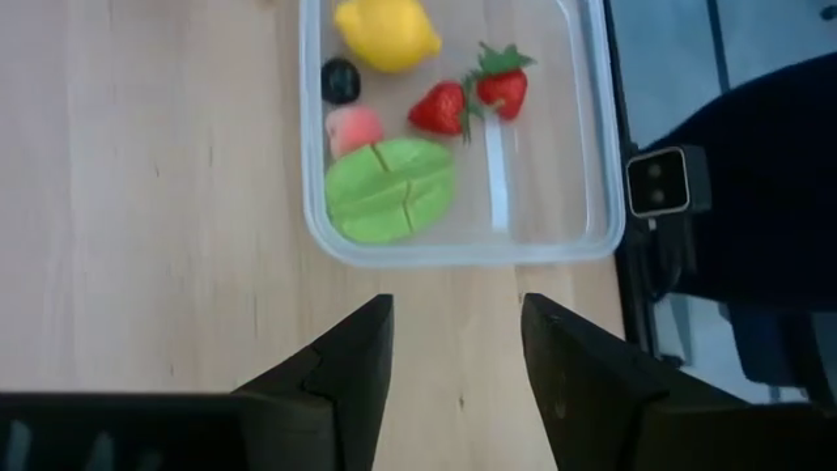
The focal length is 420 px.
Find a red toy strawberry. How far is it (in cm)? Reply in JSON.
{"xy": [501, 79], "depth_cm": 27.3}
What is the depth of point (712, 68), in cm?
130.6
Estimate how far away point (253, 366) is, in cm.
21.1
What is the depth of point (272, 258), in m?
0.22
